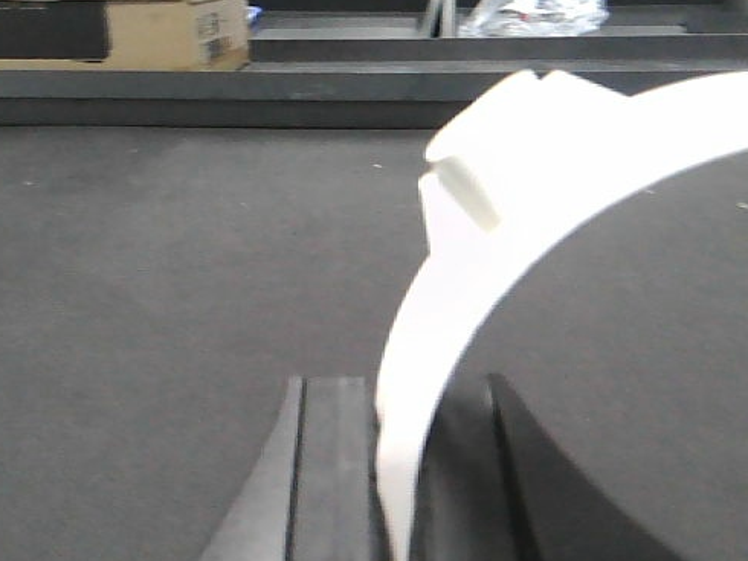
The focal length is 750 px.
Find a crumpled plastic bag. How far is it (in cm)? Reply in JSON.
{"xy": [531, 3], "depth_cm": 165.1}
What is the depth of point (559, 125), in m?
0.10
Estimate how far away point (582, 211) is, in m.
0.09
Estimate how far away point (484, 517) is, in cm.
8.4
